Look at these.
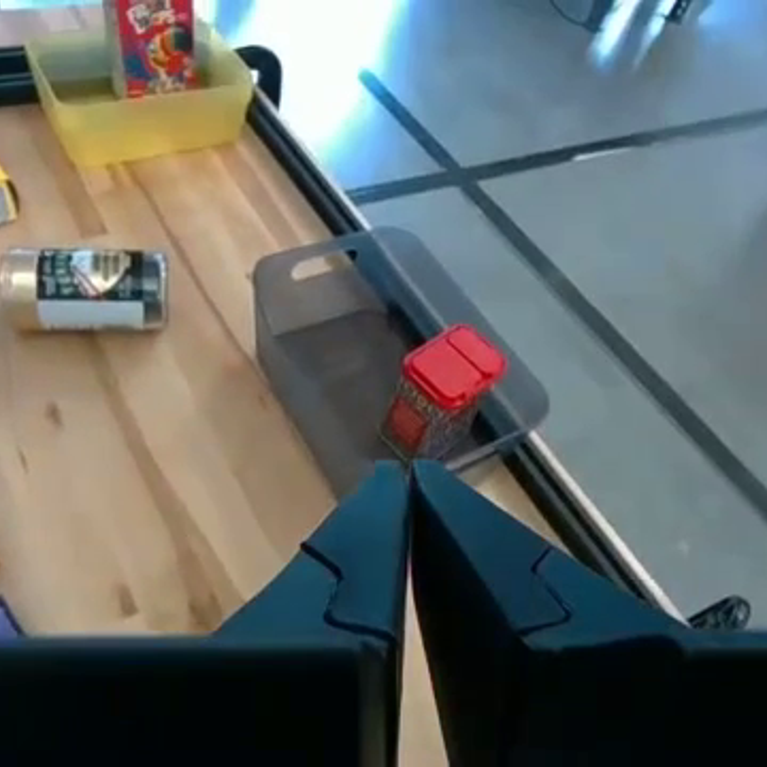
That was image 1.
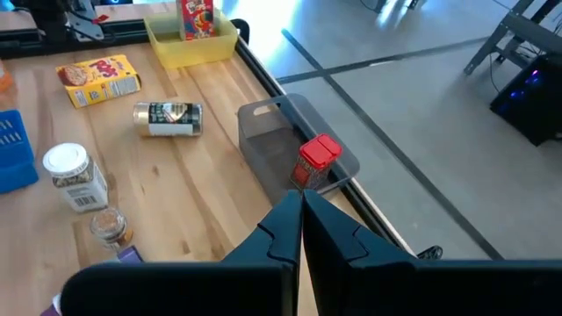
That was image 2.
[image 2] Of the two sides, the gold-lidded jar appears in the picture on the left.
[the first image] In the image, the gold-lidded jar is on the left.
